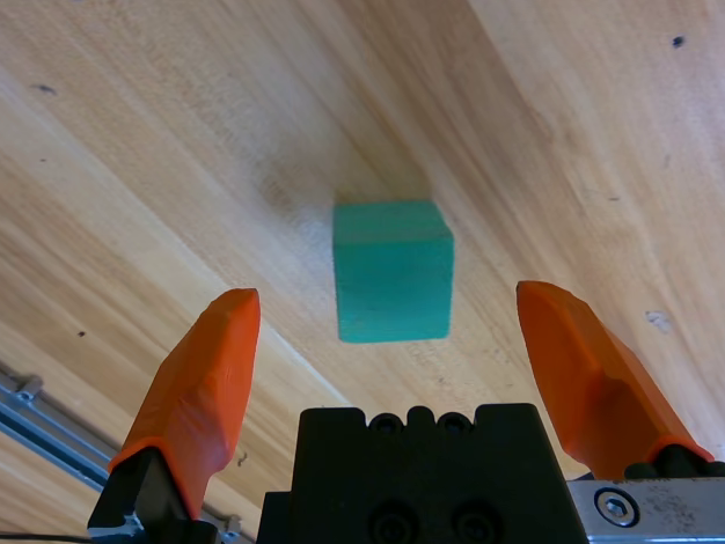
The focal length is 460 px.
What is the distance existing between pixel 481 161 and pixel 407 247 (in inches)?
2.19

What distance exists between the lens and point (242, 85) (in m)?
0.162

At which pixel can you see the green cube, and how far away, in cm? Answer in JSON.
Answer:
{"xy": [394, 272], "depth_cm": 15.2}

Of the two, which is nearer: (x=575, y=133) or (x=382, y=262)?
(x=382, y=262)

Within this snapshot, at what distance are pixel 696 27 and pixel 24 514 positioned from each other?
1.303 feet

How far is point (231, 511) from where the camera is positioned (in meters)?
0.264

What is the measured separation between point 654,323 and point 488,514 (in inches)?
7.67

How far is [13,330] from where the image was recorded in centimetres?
20.3

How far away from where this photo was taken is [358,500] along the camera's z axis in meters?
0.067

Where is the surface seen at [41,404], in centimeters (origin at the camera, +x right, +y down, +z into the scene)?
(-15.6, 6.4, 21.7)

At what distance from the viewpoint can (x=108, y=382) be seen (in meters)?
0.218

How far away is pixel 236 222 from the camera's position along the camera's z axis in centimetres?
18.5

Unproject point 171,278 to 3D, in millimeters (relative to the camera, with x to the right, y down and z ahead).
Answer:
(-82, 3, 195)

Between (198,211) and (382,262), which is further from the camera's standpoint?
(198,211)

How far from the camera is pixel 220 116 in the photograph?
0.546 feet

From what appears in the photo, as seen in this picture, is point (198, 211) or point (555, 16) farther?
point (198, 211)

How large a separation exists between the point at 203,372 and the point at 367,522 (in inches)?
2.14

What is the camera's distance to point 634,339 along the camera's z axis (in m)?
0.220
